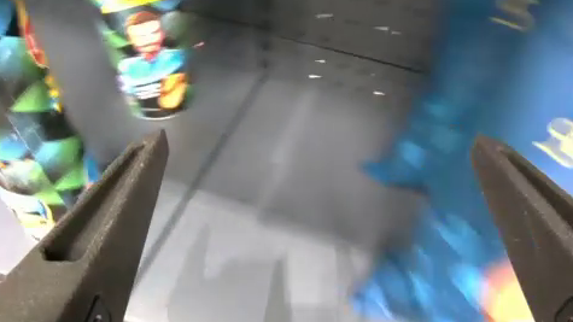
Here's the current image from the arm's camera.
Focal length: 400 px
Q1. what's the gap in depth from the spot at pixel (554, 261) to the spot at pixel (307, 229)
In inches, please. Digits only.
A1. 9.9

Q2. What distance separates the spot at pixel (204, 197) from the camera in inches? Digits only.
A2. 13.9

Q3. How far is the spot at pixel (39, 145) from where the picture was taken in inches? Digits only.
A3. 8.9

